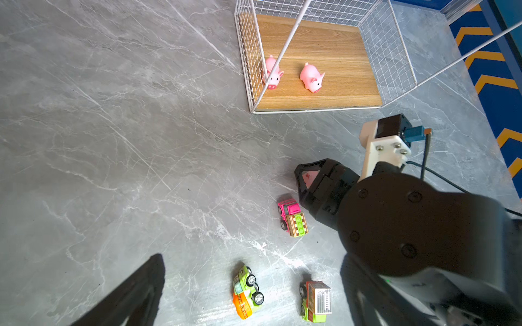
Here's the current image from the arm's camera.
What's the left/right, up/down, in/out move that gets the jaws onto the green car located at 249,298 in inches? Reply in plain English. Estimate: 0 inches to the left, 6 inches down and 3 inches forward.
